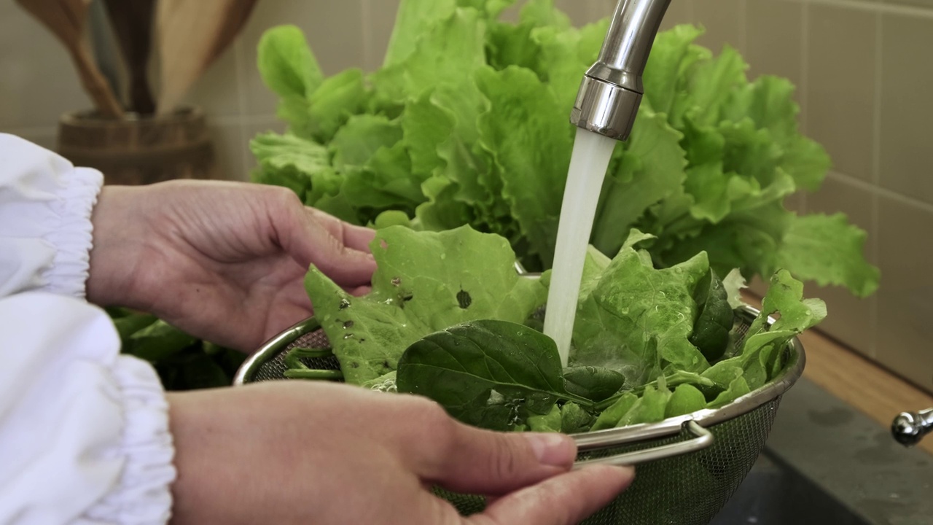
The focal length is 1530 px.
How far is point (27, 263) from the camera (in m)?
0.732
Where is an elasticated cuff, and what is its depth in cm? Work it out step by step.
Pixel: (141, 451)
Edges: (137, 524), (145, 364)
Size in pixels = √((145 - 137)² + (524 - 364)²) = 160 px
Real size ≈ 5.3 cm
Distance = focal length × real size / size in pixels = 1530 × 5.3 / 160 = 50.7 cm
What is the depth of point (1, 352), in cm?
51.0
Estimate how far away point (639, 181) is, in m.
0.808
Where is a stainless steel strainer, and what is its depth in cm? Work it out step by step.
Pixel: (659, 448)
Edges: (239, 378), (752, 461)
Size in pixels = √((752 - 239)² + (461 - 378)²) = 520 px
Real size ≈ 20.6 cm
Distance = focal length × real size / size in pixels = 1530 × 20.6 / 520 = 60.6 cm
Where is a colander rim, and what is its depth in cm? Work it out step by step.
Pixel: (597, 435)
Edges: (243, 365), (793, 384)
Size in pixels = √((793 - 243)² + (384 - 365)²) = 550 px
Real size ≈ 21.6 cm
Distance = focal length × real size / size in pixels = 1530 × 21.6 / 550 = 60.1 cm
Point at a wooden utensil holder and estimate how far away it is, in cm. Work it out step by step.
Pixel: (140, 146)
Edges: (58, 141), (213, 150)
Size in pixels = √((213 - 58)² + (150 - 141)²) = 155 px
Real size ≈ 14.0 cm
Distance = focal length × real size / size in pixels = 1530 × 14.0 / 155 = 138.2 cm
